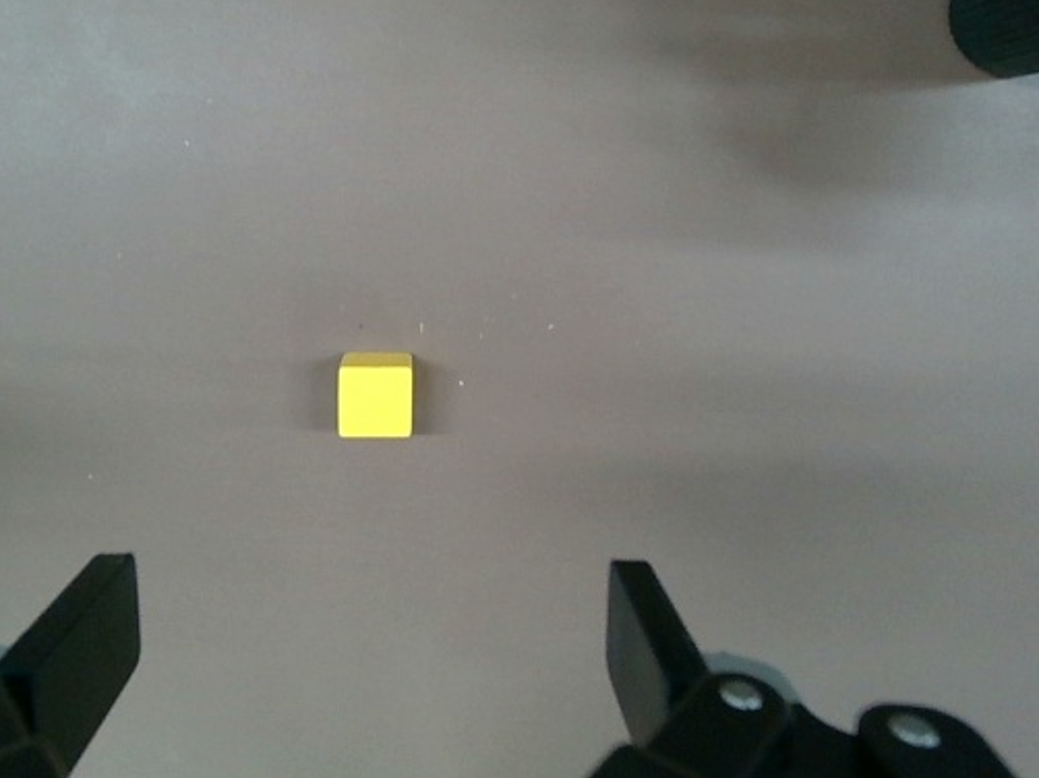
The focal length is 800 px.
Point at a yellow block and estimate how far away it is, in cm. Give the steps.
Location: (375, 379)
Endpoints: (338, 395), (410, 395)
Apparent span = 410 - 338 = 72 px
Physical span ≈ 4.9 cm
Distance = focal length · physical span / apparent span = 800 · 4.9 / 72 = 54.4 cm
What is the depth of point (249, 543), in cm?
61.1
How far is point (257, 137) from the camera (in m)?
0.571
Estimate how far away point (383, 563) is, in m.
0.612
